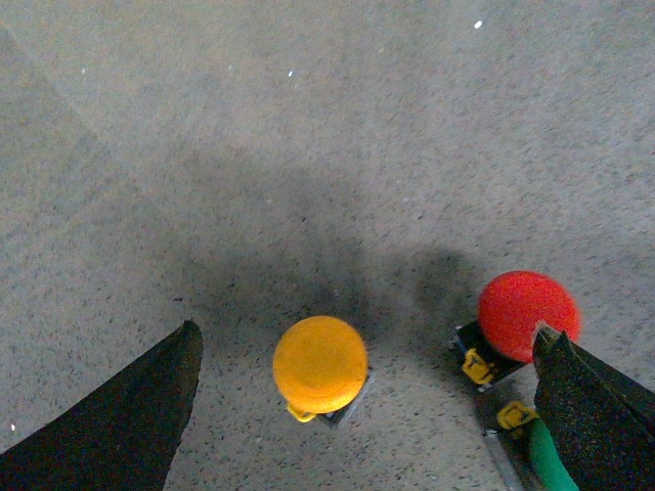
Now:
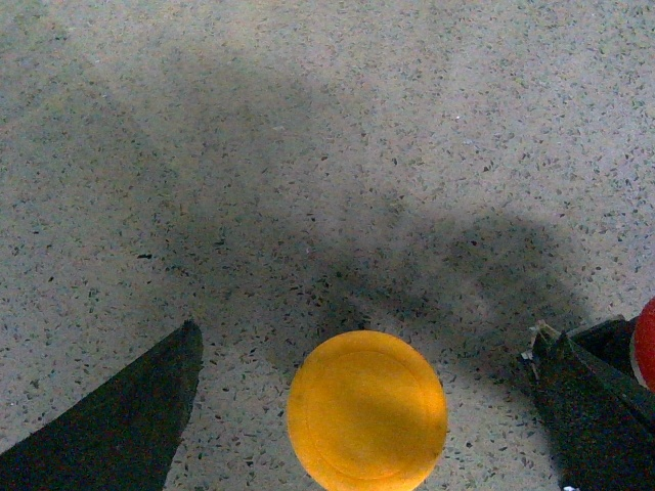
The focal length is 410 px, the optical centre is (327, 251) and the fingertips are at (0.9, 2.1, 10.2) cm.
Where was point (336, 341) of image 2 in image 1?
[301, 324]
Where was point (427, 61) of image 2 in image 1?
[374, 145]
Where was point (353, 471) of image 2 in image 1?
[311, 393]
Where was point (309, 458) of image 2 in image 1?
[287, 389]
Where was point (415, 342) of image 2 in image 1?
[373, 344]
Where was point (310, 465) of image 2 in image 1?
[287, 392]
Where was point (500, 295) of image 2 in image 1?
[434, 305]
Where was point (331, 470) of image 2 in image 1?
[299, 393]
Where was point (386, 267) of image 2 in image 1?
[350, 293]
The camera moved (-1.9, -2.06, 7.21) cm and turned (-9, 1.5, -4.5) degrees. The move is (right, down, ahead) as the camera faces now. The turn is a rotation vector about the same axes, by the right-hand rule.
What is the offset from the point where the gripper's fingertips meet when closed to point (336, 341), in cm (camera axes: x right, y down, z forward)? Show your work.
Same point in image 1: (301, 324)
Lens distortion: small
With the camera's turn undone = (301, 324) rotated by (9, -1.5, 4.5) degrees = (288, 256)
Disparity in y = 256 - 341 = -85 px
Pixels from centre = 256 - 251 = 5 px
Depth = (focal length * move down - pixels from centre * move ahead) / disparity = (410 * (-2.06) - 5 * 7.21) / (-85) = (-844.6 - 36.05) / (-85) = -880.65 / (-85) = 10.4 cm
Right of the camera = (x - centre x) * depth / focal length = (336 - 327) * 10.4 / 410 = 0.2 cm
Down from the camera = (y - centre y) * depth / focal length = (341 - 251) * 10.4 / 410 = 2.3 cm
Offset = (right, down, depth) - fingertips = (0.2, 2.3, 10.4) - (0.9, 2.1, 10.2) = (-0.7, 0.2, 0.2) cm
Between the fingers? yes
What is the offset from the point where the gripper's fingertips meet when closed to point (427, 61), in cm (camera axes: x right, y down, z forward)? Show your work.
Same point in image 1: (374, 145)
Lens distortion: small
With the camera's turn undone = (374, 145) rotated by (9, -1.5, 4.5) degrees = (377, 77)
Disparity in x = 377 - 427 = -50 px
Pixels from centre = 377 - 327 = 50 px
Depth = (focal length * move right - pixels from centre * move ahead) / disparity = (410 * (-1.9) - 50 * 7.21) / (-50) = (-779 - 360.5) / (-50) = -1139.5 / (-50) = 22.8 cm
Right of the camera = (x - centre x) * depth / focal length = (427 - 327) * 22.8 / 410 = 5.6 cm
Down from the camera = (y - centre y) * depth / focal length = (61 - 251) * 22.8 / 410 = -10.6 cm
Offset = (right, down, depth) - fingertips = (5.6, -10.6, 22.8) - (0.9, 2.1, 10.2) = (4.7, -12.7, 12.6) cm
Between the fingers? no
